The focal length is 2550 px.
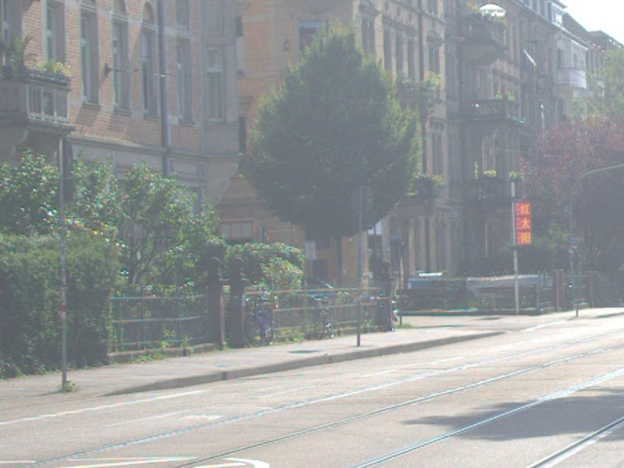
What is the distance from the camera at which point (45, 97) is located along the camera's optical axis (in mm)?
56111

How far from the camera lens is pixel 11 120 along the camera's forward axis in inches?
2206

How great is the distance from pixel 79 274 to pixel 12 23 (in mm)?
15773

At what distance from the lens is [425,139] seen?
252ft

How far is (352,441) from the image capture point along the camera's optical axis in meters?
22.6

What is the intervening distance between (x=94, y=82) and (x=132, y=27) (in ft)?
21.6

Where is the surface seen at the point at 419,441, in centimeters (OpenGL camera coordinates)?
(93, -179, -2209)

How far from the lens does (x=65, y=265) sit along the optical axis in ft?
135

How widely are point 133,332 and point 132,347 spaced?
27cm

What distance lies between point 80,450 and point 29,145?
34.1 meters

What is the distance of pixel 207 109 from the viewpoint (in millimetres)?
71611

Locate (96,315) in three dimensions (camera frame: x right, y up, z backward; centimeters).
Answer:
(-359, -136, -4280)

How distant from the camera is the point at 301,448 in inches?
852

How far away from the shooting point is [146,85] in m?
66.7

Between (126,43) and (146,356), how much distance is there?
20.8 meters

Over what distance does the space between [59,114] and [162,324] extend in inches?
414

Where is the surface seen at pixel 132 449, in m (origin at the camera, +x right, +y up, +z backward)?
(-1.56, -1.87, -22.28)

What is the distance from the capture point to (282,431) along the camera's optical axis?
24023 mm
